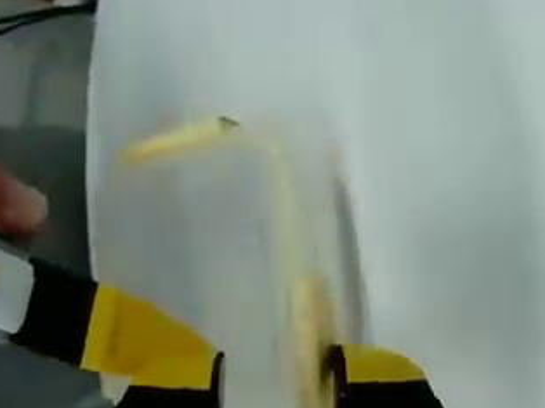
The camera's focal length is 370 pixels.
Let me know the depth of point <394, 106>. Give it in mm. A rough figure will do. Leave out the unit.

176

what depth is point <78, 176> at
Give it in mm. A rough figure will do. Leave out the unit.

309

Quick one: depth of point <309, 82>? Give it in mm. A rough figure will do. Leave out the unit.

199

